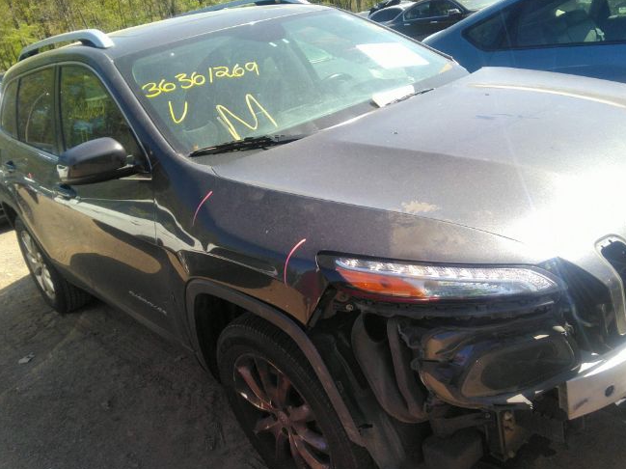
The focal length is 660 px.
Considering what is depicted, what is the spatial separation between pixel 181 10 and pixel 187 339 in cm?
3109

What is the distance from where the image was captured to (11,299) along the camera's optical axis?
5607 mm

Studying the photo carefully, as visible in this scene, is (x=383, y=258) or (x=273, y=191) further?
(x=273, y=191)

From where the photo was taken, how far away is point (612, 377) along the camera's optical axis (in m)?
1.83

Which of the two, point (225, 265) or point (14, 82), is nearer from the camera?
point (225, 265)

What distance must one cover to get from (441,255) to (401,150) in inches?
28.5

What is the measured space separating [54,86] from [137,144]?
1.24 meters

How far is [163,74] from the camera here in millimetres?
3083

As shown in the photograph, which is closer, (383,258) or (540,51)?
(383,258)

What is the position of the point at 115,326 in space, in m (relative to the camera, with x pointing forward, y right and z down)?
(4.64, -1.40, 0.65)

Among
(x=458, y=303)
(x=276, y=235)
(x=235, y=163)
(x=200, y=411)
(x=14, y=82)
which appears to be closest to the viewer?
(x=458, y=303)

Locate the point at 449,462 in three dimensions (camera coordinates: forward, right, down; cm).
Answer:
(199, 42, 70)

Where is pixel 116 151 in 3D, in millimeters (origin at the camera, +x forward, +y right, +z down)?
(2747, -815, -345)

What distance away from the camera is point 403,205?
207 centimetres

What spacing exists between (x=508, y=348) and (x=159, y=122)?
1.79m

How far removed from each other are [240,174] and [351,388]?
0.93 meters

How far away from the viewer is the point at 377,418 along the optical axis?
6.73 ft

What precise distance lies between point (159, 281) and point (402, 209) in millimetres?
1335

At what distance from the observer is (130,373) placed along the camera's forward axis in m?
3.97

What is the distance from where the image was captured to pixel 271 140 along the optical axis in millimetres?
2748

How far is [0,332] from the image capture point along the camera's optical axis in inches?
196

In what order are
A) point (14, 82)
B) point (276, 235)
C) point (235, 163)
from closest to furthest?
point (276, 235) < point (235, 163) < point (14, 82)

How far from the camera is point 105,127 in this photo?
3184 mm
